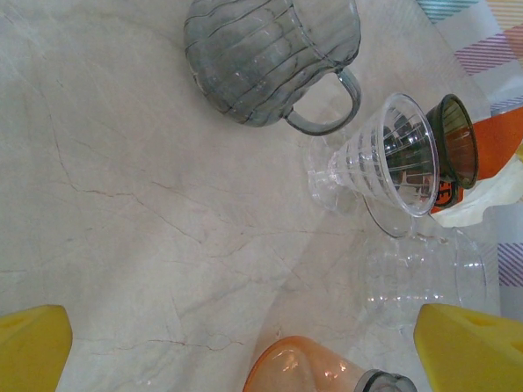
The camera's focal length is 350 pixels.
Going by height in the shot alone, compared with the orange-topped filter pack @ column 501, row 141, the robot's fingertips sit lower.
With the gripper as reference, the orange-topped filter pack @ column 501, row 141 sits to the right.
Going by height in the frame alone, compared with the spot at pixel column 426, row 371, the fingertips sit higher.
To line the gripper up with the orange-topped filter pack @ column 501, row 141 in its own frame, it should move 30cm right and 5cm down.
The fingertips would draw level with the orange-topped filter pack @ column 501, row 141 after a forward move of 31cm.
